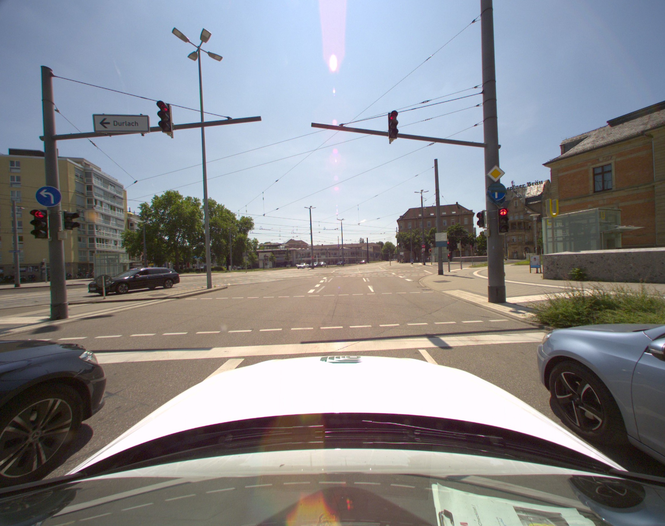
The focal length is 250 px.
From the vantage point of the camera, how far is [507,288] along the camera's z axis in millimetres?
11445

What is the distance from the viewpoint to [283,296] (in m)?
11.9

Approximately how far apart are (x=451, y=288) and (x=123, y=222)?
82.3 m

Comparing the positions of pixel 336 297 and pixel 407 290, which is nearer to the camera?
pixel 336 297

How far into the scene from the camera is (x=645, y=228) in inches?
835

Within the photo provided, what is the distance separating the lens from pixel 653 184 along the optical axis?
20.2 meters

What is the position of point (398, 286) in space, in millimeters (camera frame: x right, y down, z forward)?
(3729, 1485, 15219)

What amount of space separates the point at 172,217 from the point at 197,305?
57.7 metres

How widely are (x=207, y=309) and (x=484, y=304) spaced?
9.45 meters

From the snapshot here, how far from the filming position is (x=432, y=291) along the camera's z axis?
12484 millimetres

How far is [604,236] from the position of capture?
682 inches

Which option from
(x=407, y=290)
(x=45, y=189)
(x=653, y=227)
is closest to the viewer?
(x=45, y=189)

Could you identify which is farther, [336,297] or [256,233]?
[256,233]

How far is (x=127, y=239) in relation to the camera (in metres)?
54.3

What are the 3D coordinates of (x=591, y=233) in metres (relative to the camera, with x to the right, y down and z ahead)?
(17.94, -1.93, 17.57)

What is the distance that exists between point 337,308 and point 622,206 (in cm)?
2983

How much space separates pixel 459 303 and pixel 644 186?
85.7 ft

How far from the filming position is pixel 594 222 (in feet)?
57.0

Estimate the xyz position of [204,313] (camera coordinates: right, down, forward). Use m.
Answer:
(-4.13, 1.61, 7.78)

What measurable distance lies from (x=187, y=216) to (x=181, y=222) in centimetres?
186

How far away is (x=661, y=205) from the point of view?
1995cm

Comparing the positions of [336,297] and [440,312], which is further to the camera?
[336,297]

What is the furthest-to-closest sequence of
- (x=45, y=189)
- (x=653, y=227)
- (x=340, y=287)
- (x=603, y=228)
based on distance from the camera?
(x=653, y=227), (x=603, y=228), (x=340, y=287), (x=45, y=189)
